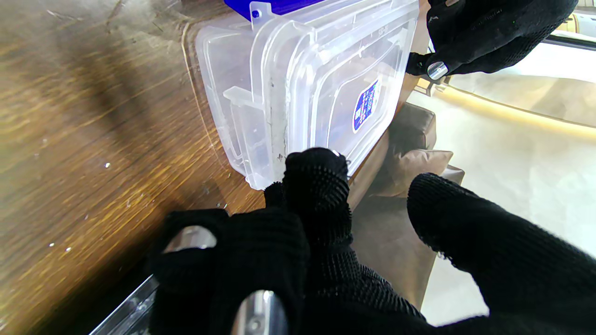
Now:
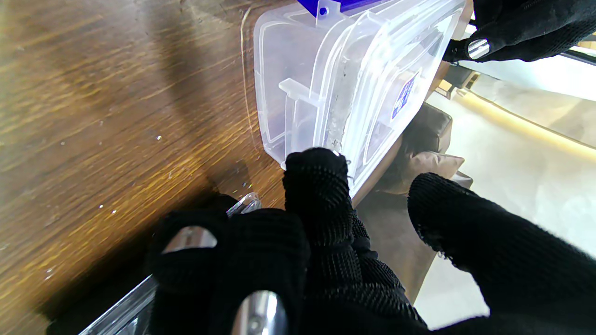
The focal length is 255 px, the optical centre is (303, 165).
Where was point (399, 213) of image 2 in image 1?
[396, 215]
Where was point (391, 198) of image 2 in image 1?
[385, 201]
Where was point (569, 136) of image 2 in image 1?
[551, 115]
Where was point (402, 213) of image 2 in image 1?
[398, 215]
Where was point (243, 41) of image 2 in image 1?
[187, 57]
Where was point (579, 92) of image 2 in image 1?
[554, 73]
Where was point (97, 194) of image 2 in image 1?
[44, 232]
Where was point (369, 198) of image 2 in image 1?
[363, 204]
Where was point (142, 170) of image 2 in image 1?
[93, 201]
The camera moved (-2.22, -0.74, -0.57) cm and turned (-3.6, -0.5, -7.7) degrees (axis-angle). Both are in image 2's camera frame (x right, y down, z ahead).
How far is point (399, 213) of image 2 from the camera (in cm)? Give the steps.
In image 1: (396, 215)
Lens distortion: small
Corrected for the turn = (396, 215) rotated by (3.6, 0.5, 7.7) degrees = (391, 211)
Parallax in x = 391 - 399 = -8 px, too small to triangulate
Depth ~ 54.6 cm
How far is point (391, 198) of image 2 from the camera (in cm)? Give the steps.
In image 1: (385, 201)
Lens distortion: small
Corrected for the turn = (385, 201) rotated by (3.6, 0.5, 7.7) degrees = (382, 196)
Parallax in x = 382 - 391 = -9 px, too small to triangulate
Depth ~ 57.1 cm
